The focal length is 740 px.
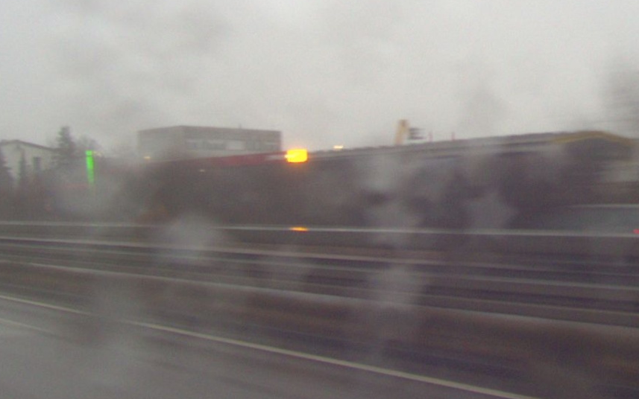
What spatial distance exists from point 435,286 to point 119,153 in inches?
1831

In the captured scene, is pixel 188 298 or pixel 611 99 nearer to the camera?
pixel 188 298

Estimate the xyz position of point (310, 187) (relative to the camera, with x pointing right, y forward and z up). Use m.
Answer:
(-0.30, 34.99, 0.56)

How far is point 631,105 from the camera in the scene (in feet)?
74.9

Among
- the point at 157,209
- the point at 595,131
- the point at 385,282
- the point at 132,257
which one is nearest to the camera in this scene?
the point at 385,282

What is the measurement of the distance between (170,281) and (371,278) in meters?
5.97

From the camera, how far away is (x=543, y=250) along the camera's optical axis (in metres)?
6.54

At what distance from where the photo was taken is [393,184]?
29695 millimetres

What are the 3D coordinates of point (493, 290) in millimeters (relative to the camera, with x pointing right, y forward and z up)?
(1630, 6799, -834)

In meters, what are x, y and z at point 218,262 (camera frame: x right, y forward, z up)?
(-1.29, 10.21, -0.81)

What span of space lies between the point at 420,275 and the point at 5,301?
8112 mm

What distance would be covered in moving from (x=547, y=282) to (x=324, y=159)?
5702 centimetres

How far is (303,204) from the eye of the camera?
33127 millimetres

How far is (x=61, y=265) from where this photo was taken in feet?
46.0

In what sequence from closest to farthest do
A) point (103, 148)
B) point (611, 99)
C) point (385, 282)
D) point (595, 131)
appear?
point (385, 282) → point (595, 131) → point (611, 99) → point (103, 148)

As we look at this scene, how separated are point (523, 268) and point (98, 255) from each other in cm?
807

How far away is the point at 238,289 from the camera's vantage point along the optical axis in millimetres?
11852

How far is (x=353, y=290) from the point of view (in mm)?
8171

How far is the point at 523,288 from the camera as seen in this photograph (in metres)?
6.48

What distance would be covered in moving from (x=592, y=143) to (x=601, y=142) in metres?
0.31

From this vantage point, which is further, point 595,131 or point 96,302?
point 595,131

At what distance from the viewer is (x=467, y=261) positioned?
25.2ft
